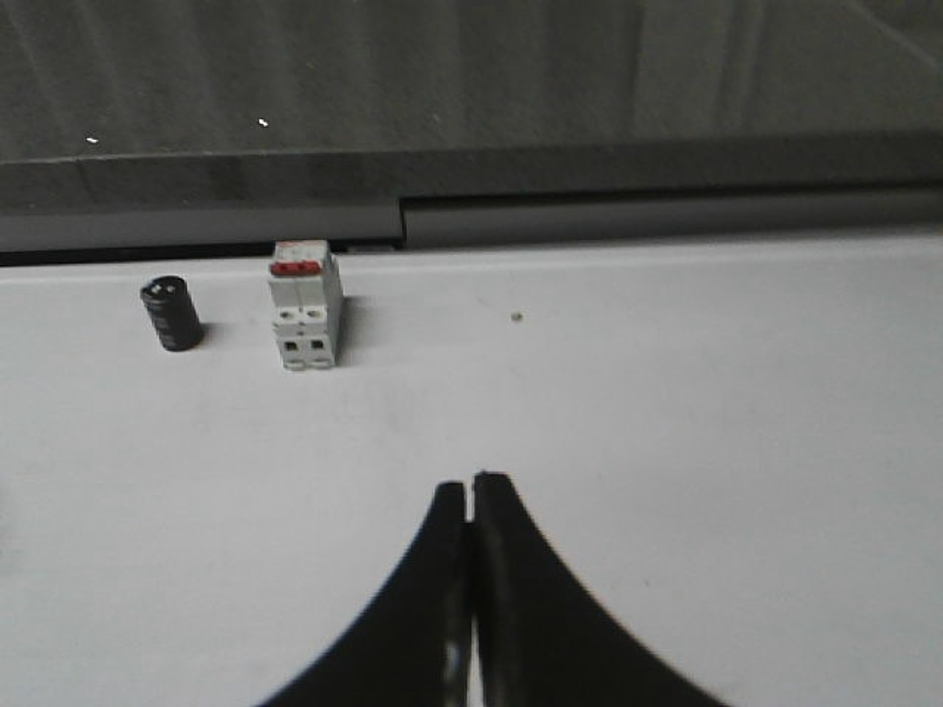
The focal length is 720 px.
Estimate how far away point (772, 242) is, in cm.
59.7
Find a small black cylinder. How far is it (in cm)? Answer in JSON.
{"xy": [165, 295], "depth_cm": 48.8}
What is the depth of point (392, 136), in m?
0.542
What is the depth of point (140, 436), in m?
0.454
